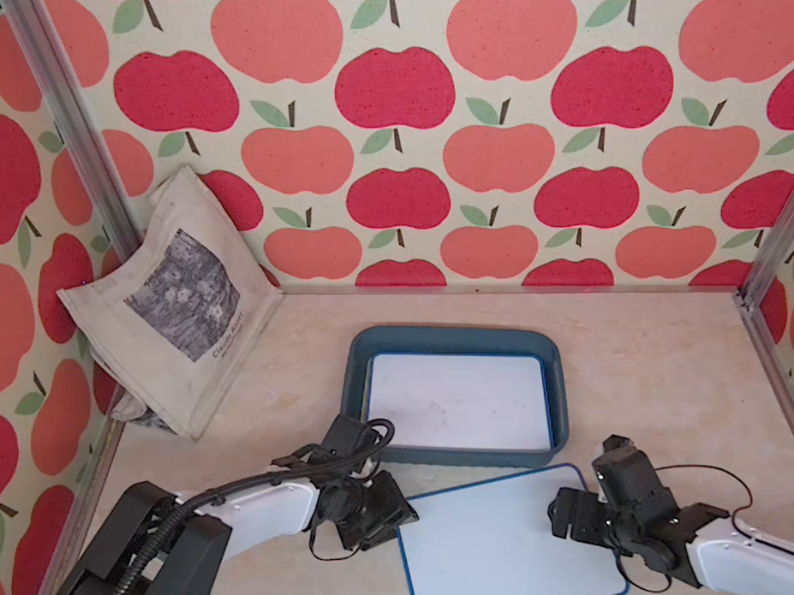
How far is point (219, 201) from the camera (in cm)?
108.9
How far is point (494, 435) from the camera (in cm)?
101.6
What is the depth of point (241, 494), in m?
0.571
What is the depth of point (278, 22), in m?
0.893
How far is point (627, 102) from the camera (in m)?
0.999
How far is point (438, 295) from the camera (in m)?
1.252
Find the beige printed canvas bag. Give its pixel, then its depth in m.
(170, 330), 1.041 m
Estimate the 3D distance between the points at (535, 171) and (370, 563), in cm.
69.6
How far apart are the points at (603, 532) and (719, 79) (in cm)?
70.5
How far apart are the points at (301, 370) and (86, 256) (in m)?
0.407
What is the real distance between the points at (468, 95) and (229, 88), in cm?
37.0
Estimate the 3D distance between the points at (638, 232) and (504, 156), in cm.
31.1
